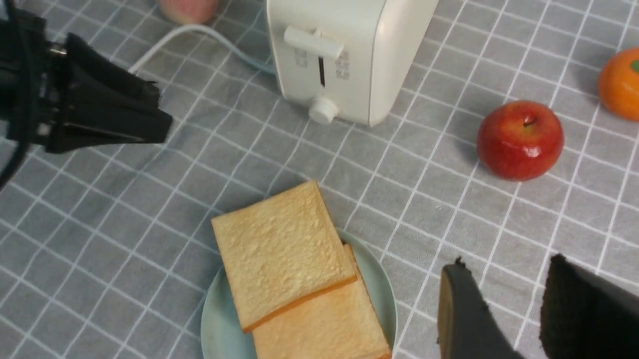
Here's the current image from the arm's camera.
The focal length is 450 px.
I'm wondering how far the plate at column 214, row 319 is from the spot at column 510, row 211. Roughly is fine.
32 centimetres
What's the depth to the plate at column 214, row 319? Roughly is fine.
45 centimetres
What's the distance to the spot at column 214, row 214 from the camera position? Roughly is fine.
50 centimetres
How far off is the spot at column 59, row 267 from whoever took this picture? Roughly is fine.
49 centimetres
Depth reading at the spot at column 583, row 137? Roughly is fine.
51 centimetres
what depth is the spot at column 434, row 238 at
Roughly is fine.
47 centimetres
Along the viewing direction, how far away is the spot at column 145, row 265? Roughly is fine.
49 centimetres
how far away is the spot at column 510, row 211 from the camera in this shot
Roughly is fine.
48 centimetres
